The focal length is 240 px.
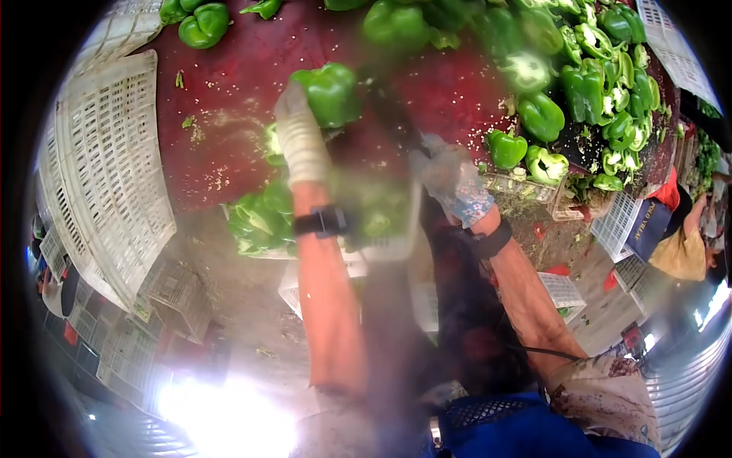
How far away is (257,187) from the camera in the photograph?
0.413 m

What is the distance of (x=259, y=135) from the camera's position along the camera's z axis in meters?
0.353

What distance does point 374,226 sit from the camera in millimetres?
587

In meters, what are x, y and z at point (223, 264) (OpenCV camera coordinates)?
(-0.826, 0.139, 0.973)

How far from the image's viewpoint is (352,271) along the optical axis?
28.19 inches

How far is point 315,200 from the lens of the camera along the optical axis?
0.242m

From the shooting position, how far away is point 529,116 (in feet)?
1.038

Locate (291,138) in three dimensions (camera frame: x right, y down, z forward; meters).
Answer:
(-0.105, -0.108, 0.228)

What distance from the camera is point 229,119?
31.5cm

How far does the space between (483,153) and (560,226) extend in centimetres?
90.3

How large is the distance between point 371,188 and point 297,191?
0.243 m

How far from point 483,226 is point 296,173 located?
0.219m

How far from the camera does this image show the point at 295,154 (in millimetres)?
232

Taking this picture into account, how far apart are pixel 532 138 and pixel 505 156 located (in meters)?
0.074

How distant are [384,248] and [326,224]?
39.0cm

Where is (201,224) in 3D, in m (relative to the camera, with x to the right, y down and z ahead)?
(-0.846, -0.053, 0.824)

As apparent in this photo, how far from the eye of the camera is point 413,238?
0.569 meters
